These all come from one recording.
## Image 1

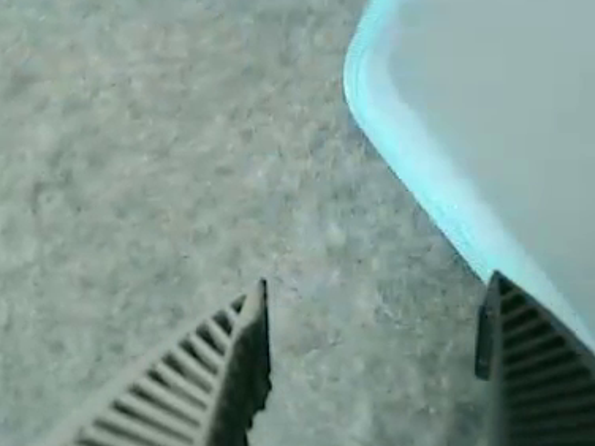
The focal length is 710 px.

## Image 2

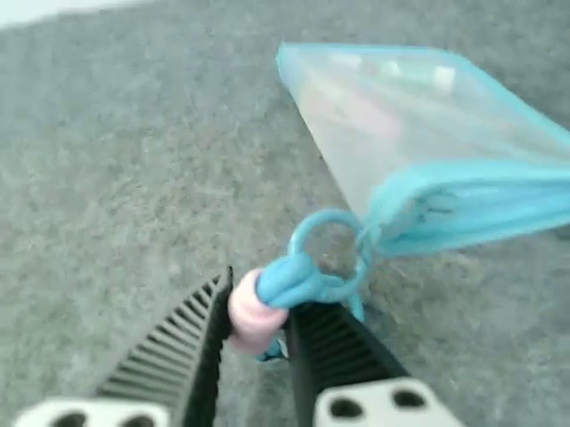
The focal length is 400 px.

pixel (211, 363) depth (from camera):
9.6 cm
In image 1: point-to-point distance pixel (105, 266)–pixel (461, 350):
12.4 cm
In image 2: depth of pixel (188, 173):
23.6 cm
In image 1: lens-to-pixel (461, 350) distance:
22.0 cm
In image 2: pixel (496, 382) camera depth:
16.5 cm
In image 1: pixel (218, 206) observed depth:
25.5 cm
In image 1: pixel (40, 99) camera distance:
28.9 cm
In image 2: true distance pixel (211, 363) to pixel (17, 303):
16.8 cm
